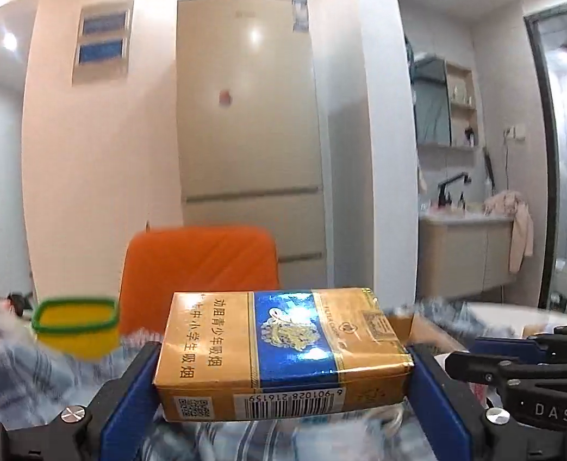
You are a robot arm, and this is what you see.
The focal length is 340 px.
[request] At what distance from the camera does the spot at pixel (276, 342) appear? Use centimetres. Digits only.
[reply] 10.9
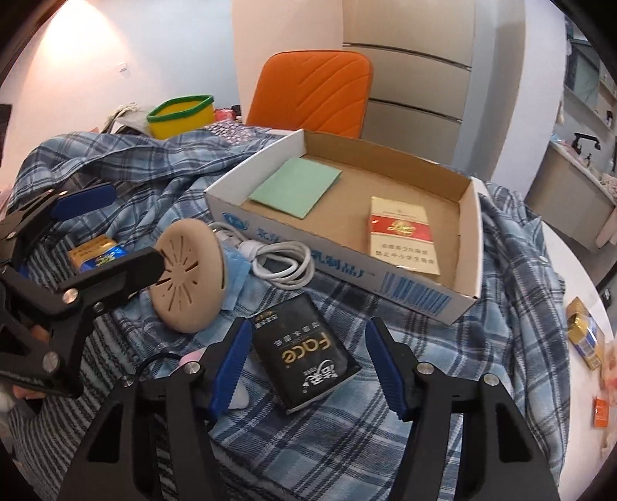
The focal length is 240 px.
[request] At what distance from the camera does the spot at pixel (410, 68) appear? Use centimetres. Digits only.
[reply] 62.1
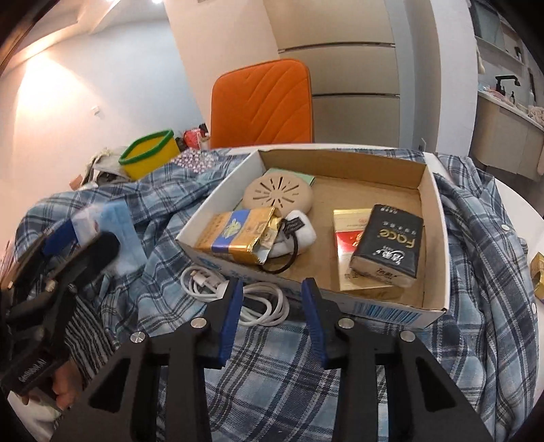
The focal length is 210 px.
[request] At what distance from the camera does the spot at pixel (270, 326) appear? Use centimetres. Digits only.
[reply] 15.2
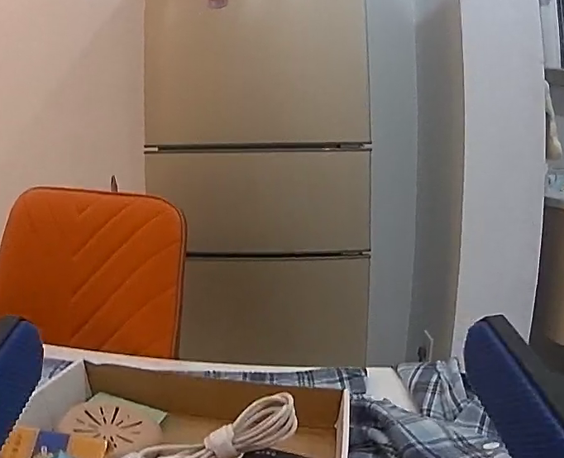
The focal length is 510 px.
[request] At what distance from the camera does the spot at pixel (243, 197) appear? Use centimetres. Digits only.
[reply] 114.7
